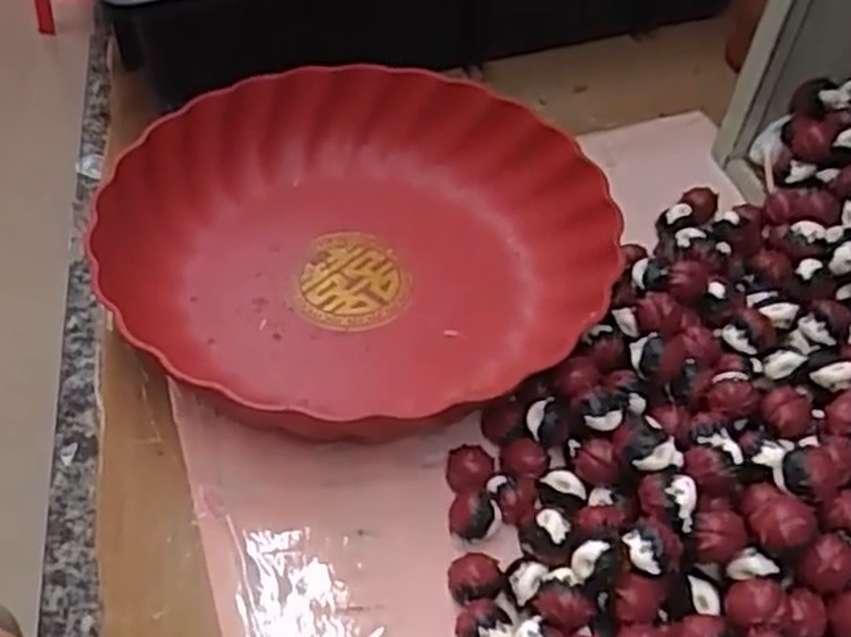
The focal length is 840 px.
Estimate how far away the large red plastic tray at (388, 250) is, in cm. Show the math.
Edges: (89, 250), (621, 250)
Actual size ≈ 25.9 cm
Size in pixels = 621 - 89 = 532 px
Depth = focal length × actual size / size in pixels = 840 × 25.9 / 532 = 40.9 cm
